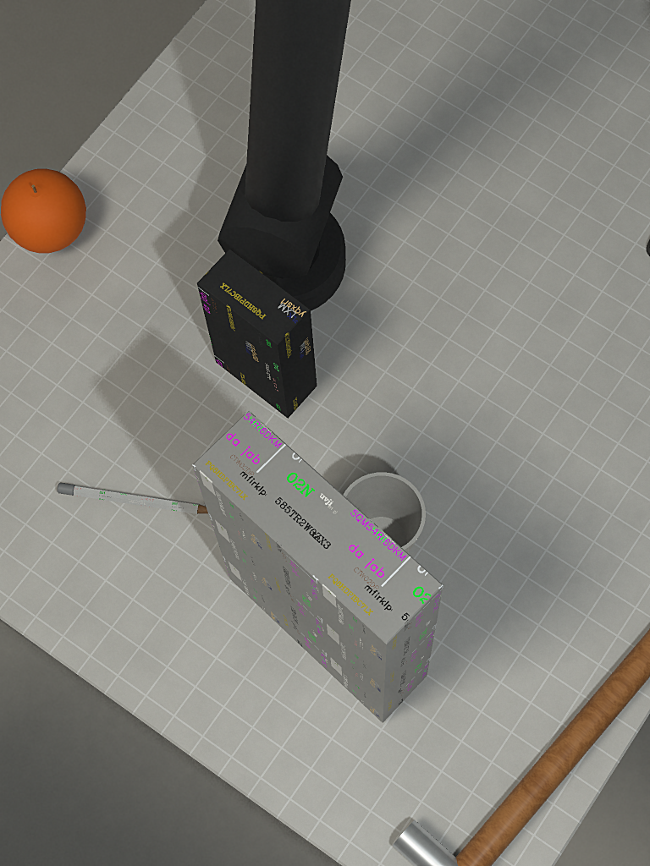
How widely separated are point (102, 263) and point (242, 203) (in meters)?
0.197

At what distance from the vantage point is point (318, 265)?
135.2 centimetres

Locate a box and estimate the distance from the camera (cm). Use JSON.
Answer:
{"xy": [320, 566], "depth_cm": 98.5}

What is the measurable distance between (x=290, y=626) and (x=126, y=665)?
0.148 metres

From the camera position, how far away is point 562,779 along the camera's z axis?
1207 millimetres

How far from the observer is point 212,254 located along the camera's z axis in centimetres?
139.8

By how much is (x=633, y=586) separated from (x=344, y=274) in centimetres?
38.0

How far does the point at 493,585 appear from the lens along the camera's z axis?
4.205ft

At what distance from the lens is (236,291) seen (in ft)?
3.951

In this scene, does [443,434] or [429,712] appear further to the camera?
[443,434]

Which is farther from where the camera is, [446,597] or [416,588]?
[446,597]

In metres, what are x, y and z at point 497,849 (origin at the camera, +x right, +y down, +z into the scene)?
(0.134, 0.325, 1.185)

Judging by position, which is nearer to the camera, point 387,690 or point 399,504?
point 387,690

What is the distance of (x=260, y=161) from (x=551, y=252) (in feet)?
1.117

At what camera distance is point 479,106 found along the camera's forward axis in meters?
1.445

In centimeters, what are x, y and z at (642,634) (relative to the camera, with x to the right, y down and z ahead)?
(26.4, 16.8, 126.4)

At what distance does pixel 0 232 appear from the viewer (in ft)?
8.041

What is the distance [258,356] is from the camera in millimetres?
1250
